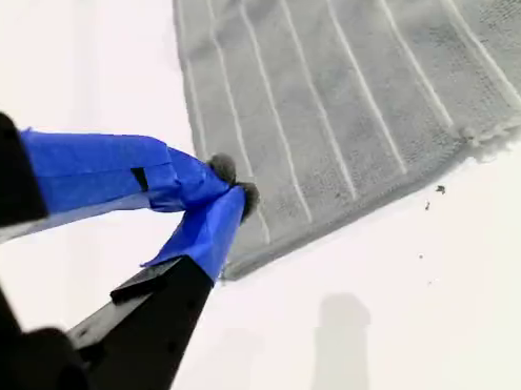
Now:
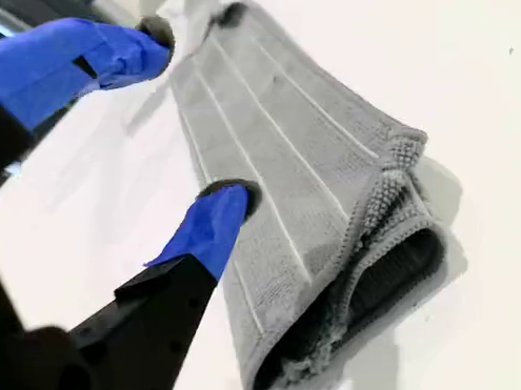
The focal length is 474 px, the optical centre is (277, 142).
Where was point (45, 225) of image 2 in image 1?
[7, 77]
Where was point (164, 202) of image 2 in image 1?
[152, 90]
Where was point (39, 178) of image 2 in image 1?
out of view
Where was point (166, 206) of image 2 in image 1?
[155, 96]
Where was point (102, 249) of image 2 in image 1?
[82, 125]
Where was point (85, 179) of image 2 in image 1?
[49, 33]
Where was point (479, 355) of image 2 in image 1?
[487, 341]
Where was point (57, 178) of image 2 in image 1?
[11, 21]
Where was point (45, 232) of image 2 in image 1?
[8, 86]
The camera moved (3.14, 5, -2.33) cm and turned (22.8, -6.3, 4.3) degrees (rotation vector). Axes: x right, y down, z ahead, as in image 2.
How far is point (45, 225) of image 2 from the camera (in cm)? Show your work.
Same point in image 1: (7, 77)
Lens distortion: small
Without the rotation = (7, 77) rotated by (-22.8, 6.3, -4.3) degrees = (68, 286)
Parallax in y = 286 - 225 = 61 px
Pixels from centre = 286 - 142 = 144 px
Depth = (focal length * move down - pixels from centre * move ahead) / parallax = (474 * 5 - 144 * (-2.33)) / 61 = (2370 - (-335.52)) / 61 = 2705.52 / 61 = 44.4 cm
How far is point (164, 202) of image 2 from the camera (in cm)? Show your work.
Same point in image 1: (152, 90)
Lens distortion: small
Without the rotation = (152, 90) rotated by (-22.8, 6.3, -4.3) degrees = (207, 290)
Parallax in y = 290 - 202 = 88 px
Pixels from centre = 290 - 142 = 148 px
Depth = (focal length * move down - pixels from centre * move ahead) / parallax = (474 * 5 - 148 * (-2.33)) / 88 = (2370 - (-344.84)) / 88 = 2714.84 / 88 = 30.9 cm
